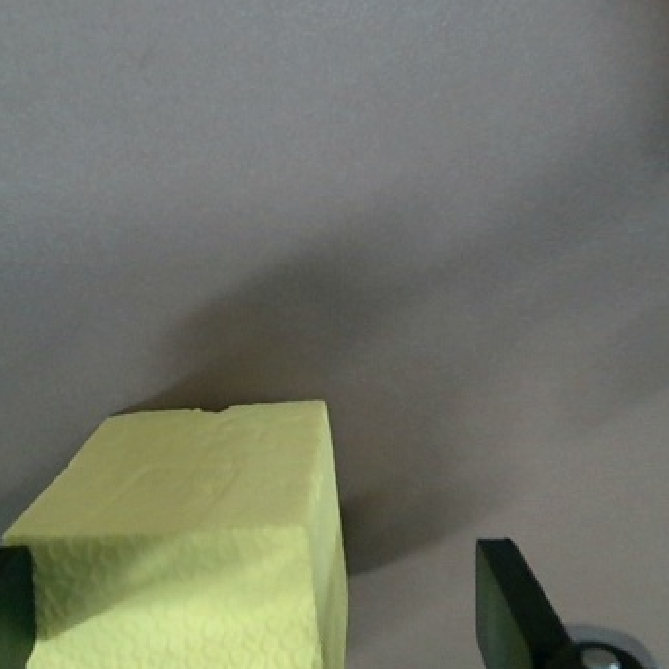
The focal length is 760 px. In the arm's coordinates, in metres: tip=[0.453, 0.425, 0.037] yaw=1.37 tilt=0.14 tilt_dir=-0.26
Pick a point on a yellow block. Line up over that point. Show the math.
Yellow block: at (195, 568)
Going straight down, the gripper lands at: (256, 551)
Gap right in the image ~ -0.009 m
Gap up in the image ~ 0.014 m (as if seen from straight overhead; perspective puts the point's pixel below the landing spot)
Image right, in the arm's axes = (cos(yaw), sin(yaw)) = (cos(1.37), sin(1.37)) = (0.199, 0.980)
Image up, in the arm's axes = (-sin(yaw), cos(yaw)) = (-0.980, 0.199)
Move = gap right * image right + gap up * image up = -0.009 * (0.199, 0.980) + 0.014 * (-0.980, 0.199) = (-0.016, -0.006) m
New position = tip + move = (0.453, 0.425) + (-0.016, -0.006) = (0.437, 0.419) m
Distance to move = sqrt((-0.016)**2 + (-0.006)**2) = 0.017 m
Lined up before the move (within 0.02 m)? 0.017 < 0.02, so yes
